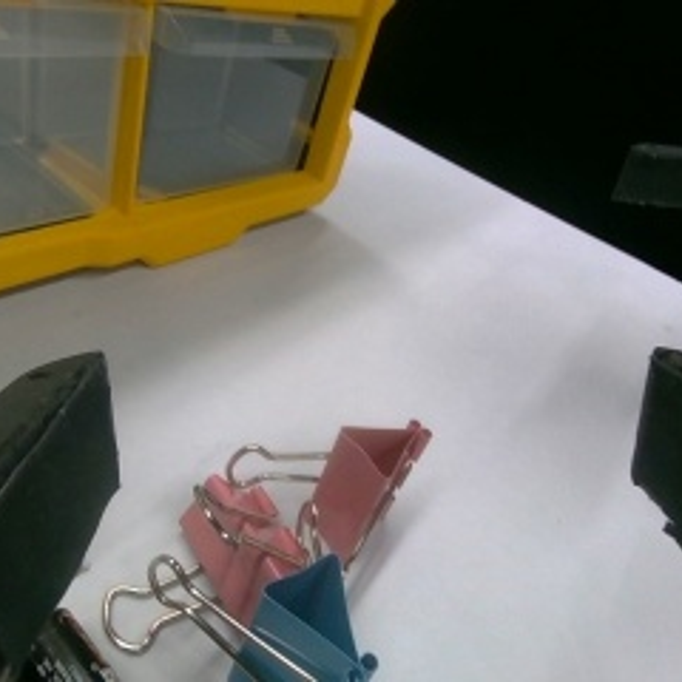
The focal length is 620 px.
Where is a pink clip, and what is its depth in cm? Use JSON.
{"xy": [376, 453], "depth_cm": 17.6}
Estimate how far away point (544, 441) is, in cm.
25.6
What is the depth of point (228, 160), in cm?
29.3
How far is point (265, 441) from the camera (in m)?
0.215
